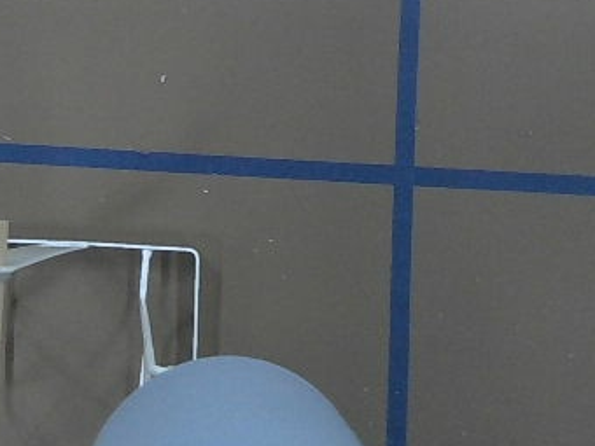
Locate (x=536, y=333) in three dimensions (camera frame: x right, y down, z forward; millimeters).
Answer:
(118, 54, 430)

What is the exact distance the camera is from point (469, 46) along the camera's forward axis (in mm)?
426

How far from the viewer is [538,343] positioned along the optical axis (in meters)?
0.430

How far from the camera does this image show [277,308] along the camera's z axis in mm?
418

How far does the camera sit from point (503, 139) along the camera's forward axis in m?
0.428

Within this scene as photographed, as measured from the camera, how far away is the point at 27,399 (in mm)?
405

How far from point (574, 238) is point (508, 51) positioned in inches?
3.96

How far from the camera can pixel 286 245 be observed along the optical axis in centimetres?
41.8

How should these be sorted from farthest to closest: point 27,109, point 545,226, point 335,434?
point 545,226
point 27,109
point 335,434

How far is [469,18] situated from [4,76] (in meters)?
0.243

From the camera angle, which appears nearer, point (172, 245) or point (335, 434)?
point (335, 434)

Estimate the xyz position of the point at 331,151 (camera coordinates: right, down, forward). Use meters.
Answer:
(0.017, -0.037, 0.420)

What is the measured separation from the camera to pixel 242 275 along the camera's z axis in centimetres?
41.6

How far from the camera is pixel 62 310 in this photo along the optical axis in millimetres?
406

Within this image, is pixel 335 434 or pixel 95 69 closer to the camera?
pixel 335 434

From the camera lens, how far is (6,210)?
404mm

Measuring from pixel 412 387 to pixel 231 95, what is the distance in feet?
0.567

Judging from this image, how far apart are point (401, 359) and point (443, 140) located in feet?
0.370

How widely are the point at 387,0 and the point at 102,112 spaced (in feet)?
0.520

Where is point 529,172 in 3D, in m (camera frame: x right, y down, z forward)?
(0.117, -0.026, 0.430)

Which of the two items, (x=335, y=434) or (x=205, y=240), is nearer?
(x=335, y=434)

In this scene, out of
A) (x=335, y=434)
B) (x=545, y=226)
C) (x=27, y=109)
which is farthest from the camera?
(x=545, y=226)

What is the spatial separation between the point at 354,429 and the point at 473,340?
7.5 cm
